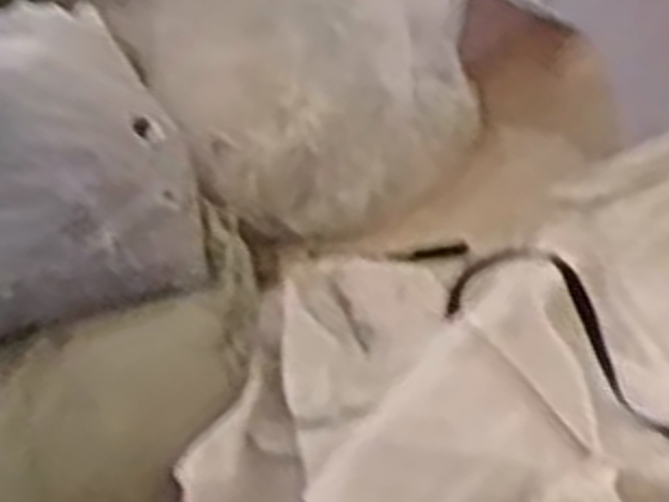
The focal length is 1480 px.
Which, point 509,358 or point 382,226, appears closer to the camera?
point 509,358

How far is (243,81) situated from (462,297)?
36.7 cm

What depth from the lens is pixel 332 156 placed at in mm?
1522

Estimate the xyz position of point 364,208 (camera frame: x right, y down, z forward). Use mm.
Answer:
(31, -43, 1513)

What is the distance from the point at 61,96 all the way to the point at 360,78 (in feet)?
1.311

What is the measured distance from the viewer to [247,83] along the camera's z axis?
153.3 centimetres

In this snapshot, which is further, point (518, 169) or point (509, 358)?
point (518, 169)

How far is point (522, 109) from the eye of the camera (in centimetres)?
149.0

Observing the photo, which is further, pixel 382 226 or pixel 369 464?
pixel 382 226

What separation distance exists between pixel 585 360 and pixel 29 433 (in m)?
0.450

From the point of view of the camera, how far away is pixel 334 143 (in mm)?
1526

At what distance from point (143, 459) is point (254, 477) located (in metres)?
0.087

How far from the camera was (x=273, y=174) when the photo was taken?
4.955 feet

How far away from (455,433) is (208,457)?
197mm

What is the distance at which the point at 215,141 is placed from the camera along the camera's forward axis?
151.2cm

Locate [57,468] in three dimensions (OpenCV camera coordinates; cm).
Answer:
(-21.1, 16.6, 114.9)

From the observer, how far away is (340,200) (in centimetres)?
151.5

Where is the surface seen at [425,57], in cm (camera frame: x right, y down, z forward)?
(9.4, -20.0, 152.9)

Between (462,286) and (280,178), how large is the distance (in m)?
0.277

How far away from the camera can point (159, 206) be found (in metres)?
1.245

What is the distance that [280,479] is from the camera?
1.188 metres
